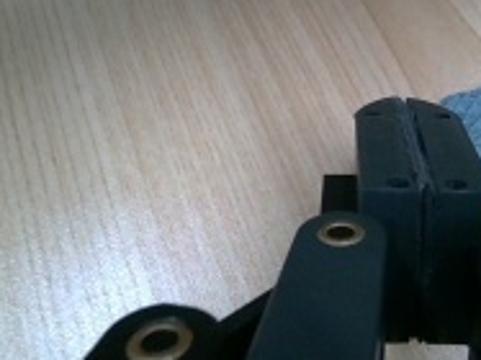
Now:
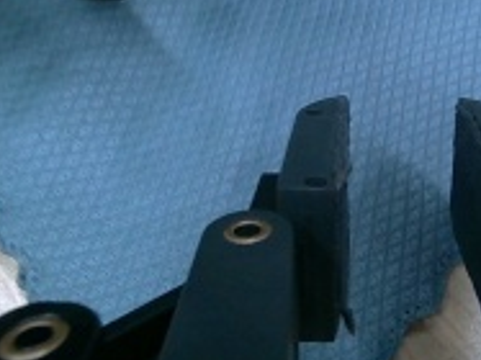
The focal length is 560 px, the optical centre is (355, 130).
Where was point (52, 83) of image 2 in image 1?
out of view
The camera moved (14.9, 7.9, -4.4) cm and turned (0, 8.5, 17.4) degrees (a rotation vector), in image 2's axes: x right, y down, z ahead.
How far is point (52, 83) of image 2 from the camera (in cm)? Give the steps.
In image 1: out of view, so can't triangulate
Depth by eye: about 12.8 cm
